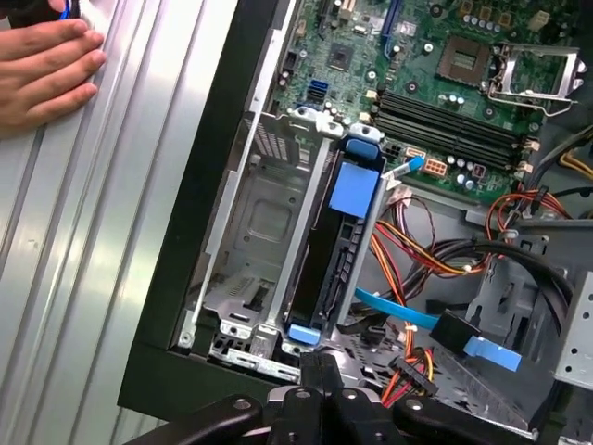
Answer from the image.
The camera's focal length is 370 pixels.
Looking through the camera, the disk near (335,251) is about 8 inches away.
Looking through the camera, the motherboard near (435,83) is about 13 inches away.
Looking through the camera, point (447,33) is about 13 inches away.
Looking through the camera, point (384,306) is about 10 inches away.
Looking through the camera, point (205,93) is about 14 inches away.
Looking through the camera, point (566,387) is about 8 inches away.
